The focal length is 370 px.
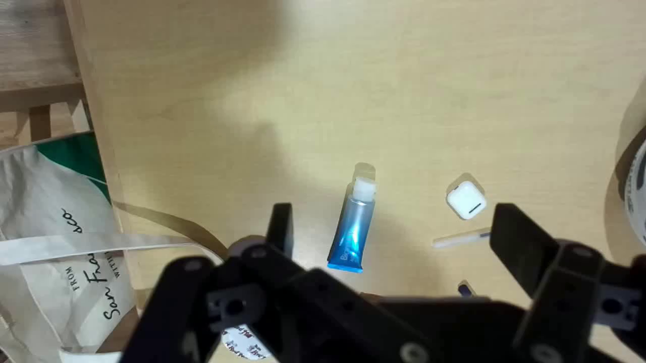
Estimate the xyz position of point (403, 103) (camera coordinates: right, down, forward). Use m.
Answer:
(0.106, -0.107, 0.500)

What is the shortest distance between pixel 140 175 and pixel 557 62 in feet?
1.913

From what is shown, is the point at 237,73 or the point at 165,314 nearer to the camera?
the point at 165,314

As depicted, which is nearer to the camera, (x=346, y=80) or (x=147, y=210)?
(x=346, y=80)

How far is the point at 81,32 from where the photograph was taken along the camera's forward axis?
1.475 ft

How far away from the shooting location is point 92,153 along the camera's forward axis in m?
0.632

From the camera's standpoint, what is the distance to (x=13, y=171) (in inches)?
20.15

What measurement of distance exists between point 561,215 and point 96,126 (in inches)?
26.76

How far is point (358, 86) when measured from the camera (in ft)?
1.608

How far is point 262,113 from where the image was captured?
1.620 ft

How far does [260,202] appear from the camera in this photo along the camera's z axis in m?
0.533

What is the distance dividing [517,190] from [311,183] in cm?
30.7

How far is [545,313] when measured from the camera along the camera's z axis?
0.083 metres

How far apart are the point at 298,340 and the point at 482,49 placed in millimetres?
488

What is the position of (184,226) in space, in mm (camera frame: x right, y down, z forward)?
(-203, 63, 538)

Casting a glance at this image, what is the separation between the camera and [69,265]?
1.852ft

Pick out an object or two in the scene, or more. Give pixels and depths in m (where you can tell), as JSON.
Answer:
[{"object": "tote bag", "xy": [76, 261]}, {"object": "pen", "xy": [456, 240], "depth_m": 0.571}, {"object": "blue tube", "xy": [353, 227], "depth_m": 0.531}, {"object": "table", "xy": [429, 101], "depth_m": 0.501}, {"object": "helmet", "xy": [637, 201]}]

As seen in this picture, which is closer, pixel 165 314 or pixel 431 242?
pixel 165 314
